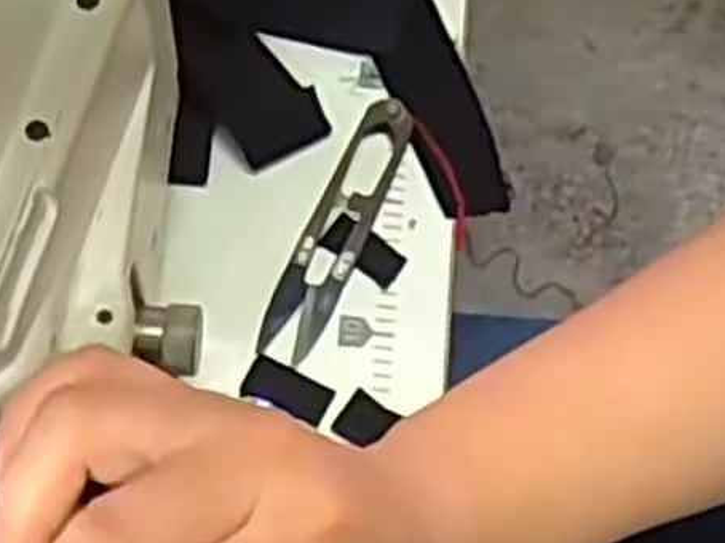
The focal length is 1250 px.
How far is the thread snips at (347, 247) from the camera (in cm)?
43.2
